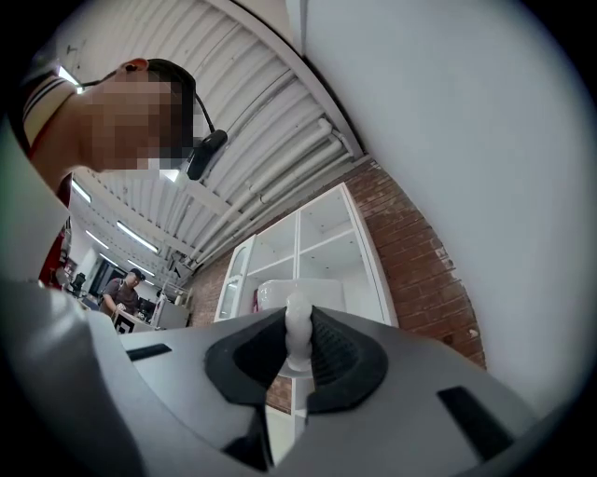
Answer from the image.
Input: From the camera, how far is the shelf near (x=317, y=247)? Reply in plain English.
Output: The shelf near (x=317, y=247) lies at roughly 57.7 cm from the camera.
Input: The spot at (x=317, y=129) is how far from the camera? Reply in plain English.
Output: Along the camera's viewing axis, the spot at (x=317, y=129) is 127.3 cm out.
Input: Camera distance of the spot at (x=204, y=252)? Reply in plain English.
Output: The range from the camera to the spot at (x=204, y=252) is 240.8 cm.
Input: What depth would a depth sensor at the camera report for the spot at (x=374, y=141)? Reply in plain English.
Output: From the lens, the spot at (x=374, y=141) is about 80.5 cm away.
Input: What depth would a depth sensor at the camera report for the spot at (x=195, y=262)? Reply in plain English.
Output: In camera coordinates, the spot at (x=195, y=262) has a depth of 276.3 cm.
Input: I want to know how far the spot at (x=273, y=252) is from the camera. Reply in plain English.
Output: The distance between the lens and the spot at (x=273, y=252) is 111.2 cm.
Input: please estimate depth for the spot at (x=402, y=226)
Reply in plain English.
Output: Judging by eye, the spot at (x=402, y=226) is 66.7 cm from the camera.
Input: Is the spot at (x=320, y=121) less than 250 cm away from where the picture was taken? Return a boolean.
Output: true
